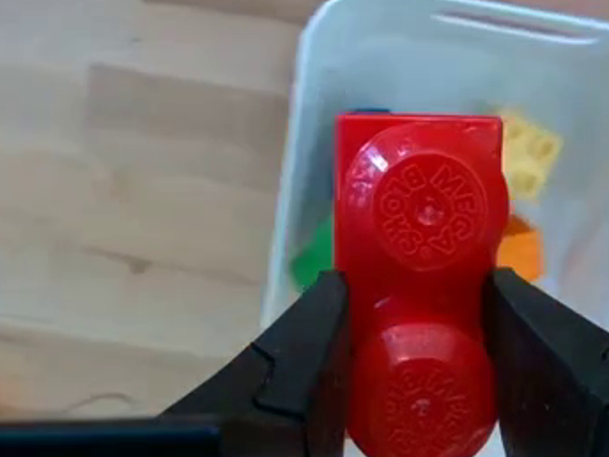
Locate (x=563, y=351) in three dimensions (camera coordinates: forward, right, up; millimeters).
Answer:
(69, 32, -15)

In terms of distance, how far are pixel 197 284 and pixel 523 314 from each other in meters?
0.225

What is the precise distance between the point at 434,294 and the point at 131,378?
24.3 centimetres

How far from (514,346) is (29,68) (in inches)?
10.21

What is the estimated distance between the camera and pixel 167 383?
0.305 m

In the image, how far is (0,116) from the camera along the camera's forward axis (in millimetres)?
278

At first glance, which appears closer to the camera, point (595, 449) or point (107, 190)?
point (595, 449)

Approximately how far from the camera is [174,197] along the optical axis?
0.280 meters

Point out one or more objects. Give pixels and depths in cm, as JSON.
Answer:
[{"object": "red brick", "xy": [418, 305], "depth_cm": 9.8}]

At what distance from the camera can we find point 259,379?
2.67 inches

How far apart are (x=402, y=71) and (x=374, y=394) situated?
188mm

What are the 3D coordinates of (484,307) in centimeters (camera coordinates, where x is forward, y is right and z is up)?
(9.5, 3.0, -1.3)

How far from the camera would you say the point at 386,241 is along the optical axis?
95 millimetres

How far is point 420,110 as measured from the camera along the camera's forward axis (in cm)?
25.4

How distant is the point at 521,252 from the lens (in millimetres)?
237

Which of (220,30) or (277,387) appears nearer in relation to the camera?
(277,387)

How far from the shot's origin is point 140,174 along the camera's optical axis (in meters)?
0.278

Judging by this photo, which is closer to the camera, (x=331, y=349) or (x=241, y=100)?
(x=331, y=349)
